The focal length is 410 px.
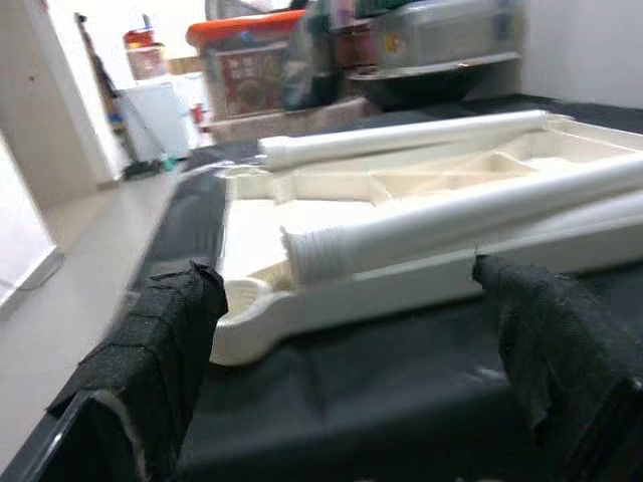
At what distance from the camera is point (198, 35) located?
1.201m

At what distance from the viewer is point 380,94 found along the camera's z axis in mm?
1060

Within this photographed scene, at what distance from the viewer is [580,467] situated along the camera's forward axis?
6.6cm

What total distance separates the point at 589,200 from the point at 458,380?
198 millimetres

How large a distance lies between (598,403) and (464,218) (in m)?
0.243

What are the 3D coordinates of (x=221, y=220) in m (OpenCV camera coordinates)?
(-0.127, -0.025, 0.503)

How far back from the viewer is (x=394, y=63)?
1.073 metres

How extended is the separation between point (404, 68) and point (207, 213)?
72.2 centimetres

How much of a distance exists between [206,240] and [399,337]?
0.890ft

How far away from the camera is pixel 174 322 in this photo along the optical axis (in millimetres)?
75

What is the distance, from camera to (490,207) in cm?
30.0

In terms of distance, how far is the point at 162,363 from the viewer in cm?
6.8

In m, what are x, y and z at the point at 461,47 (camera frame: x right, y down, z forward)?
(0.328, -0.462, 0.967)

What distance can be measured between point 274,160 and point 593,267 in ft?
1.263

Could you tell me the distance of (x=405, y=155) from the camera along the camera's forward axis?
56.9cm

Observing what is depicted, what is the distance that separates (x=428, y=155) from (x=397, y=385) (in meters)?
0.407

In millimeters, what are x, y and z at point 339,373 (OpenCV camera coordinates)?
(9, 81, 251)

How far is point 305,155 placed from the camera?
553 mm

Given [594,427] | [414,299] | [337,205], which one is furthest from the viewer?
[337,205]

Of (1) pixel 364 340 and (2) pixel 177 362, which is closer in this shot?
(2) pixel 177 362

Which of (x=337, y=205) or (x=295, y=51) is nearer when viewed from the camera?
(x=337, y=205)

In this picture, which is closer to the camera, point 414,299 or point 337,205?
point 414,299

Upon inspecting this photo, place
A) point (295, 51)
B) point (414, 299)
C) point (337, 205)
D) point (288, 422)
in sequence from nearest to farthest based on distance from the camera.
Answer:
1. point (288, 422)
2. point (414, 299)
3. point (337, 205)
4. point (295, 51)
